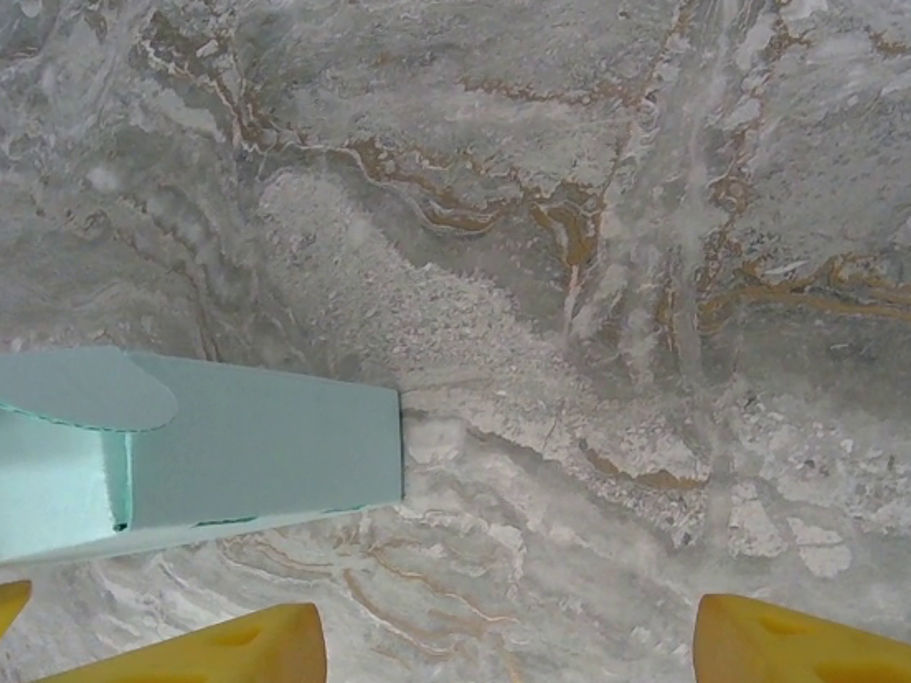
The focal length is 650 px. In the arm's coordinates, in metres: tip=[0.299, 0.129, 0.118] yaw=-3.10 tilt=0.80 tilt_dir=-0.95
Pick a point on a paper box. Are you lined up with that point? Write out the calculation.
Paper box: at (109, 451)
Spot straight below the gripper: (687, 575)
Offset right in the image: about -0.101 m
Offset up in the image: about 0.032 m
Image right, in the arm's axes = (cos(yaw), sin(yaw)) = (cos(-3.10), sin(-3.10)) = (-0.999, -0.042)
Image up, in the arm's axes = (-sin(yaw), cos(yaw)) = (0.042, -0.999)
Move = offset right * image right + offset up * image up = -0.101 * (-0.999, -0.042) + 0.032 * (0.042, -0.999) = (0.102, -0.028) m
Goal = tip + move = (0.299, 0.129) + (0.102, -0.028) = (0.401, 0.101) m
Length of the move = sqrt(0.102^2 + (-0.028)^2) = 0.106 m
Lined up (within 0.02 m)? 0.106 >= 0.02, so no
